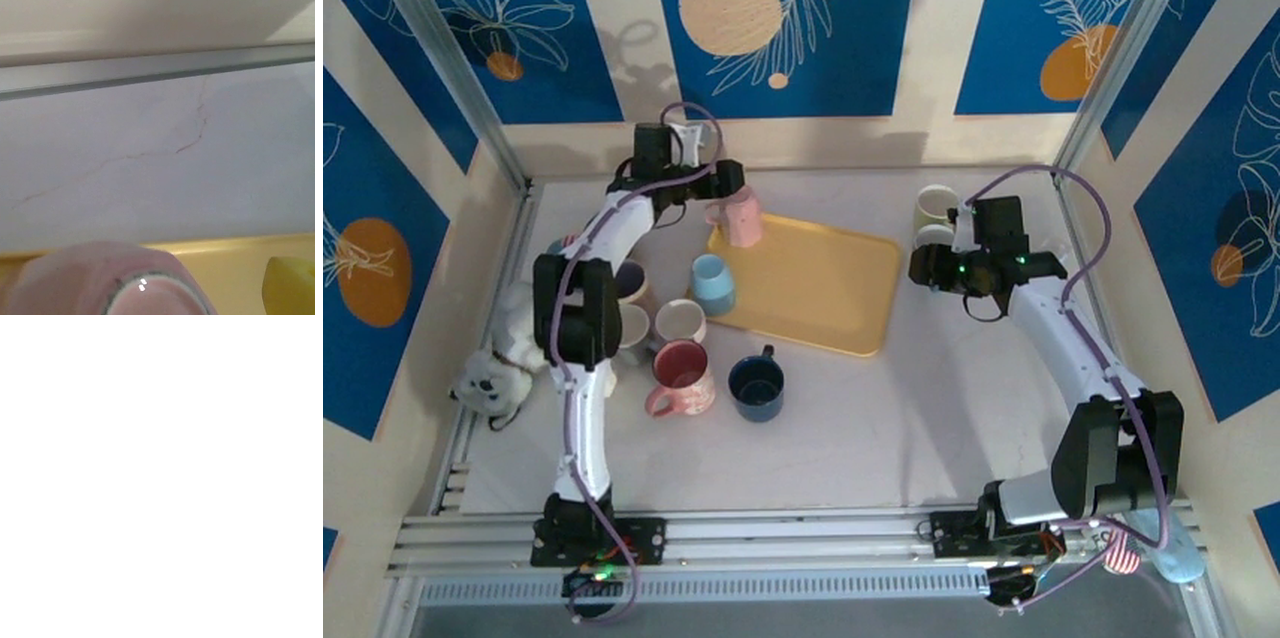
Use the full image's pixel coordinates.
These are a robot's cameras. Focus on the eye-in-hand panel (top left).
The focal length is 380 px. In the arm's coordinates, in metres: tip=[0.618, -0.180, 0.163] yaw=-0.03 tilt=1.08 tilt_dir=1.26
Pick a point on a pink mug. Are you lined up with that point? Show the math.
Pink mug: at (90, 311)
Going straight down, the gripper lands at: (70, 296)
Offset right in the picture ≈ 0.004 m
Offset up in the picture ≈ -0.005 m
Picture right, in the arm's axes = (cos(yaw), sin(yaw)) = (cos(-0.03), sin(-0.03)) = (1.000, -0.030)
Picture up, in the arm's axes = (-sin(yaw), cos(yaw)) = (0.030, 1.000)
Move = offset right · picture right + offset up · picture up = 0.004 · (1.000, -0.030) + (-0.005) · (0.030, 1.000) = (0.004, -0.005) m
Target = tip + move = (0.618, -0.180) + (0.004, -0.005) = (0.622, -0.185) m
Distance to move = √(0.004² + (-0.005)²) = 0.006 m
Lined up (within 0.02 m)? 0.006 < 0.02, so yes
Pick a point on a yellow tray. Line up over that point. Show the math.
Yellow tray: at (234, 265)
Going straight down, the gripper lands at: (70, 296)
Offset right in the picture ≈ 0.169 m
Offset up in the picture ≈ 0.048 m
Picture right, in the arm's axes = (cos(yaw), sin(yaw)) = (cos(-0.03), sin(-0.03)) = (1.000, -0.030)
Picture up, in the arm's axes = (-sin(yaw), cos(yaw)) = (0.030, 1.000)
Move = offset right · picture right + offset up · picture up = 0.169 · (1.000, -0.030) + 0.048 · (0.030, 1.000) = (0.170, 0.043) m
Target = tip + move = (0.618, -0.180) + (0.170, 0.043) = (0.788, -0.137) m
Distance to move = √(0.170² + 0.043²) = 0.175 m
Already lined up (within 0.02 m)? 0.175 ≥ 0.02, so no
